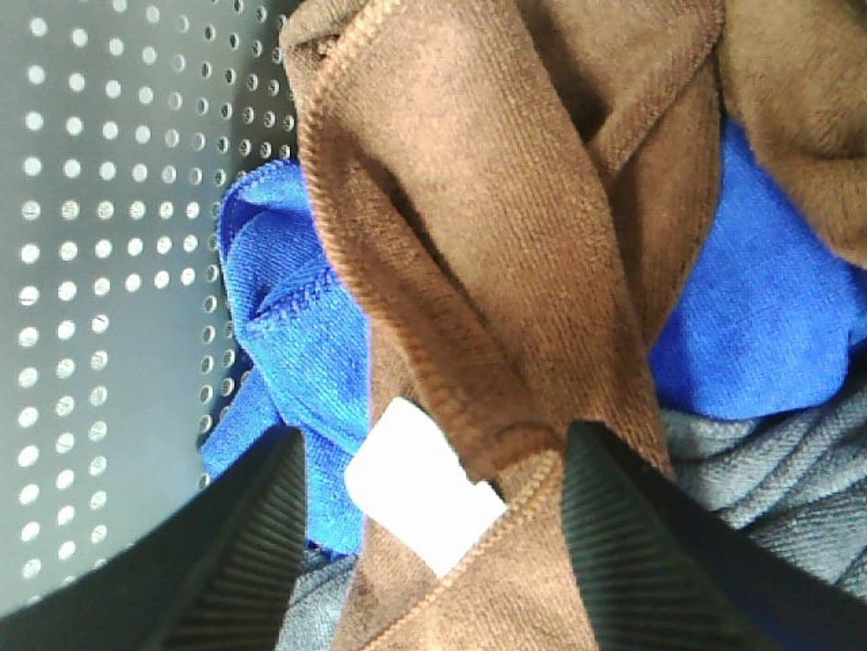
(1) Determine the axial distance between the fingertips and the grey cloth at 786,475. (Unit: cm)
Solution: 3.7
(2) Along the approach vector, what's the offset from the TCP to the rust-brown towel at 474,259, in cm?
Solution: 3.5
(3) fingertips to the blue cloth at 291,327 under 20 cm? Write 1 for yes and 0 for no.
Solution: 1
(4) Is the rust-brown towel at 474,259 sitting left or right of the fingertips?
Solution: right
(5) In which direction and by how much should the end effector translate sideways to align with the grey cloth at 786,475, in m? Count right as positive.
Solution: 0.088
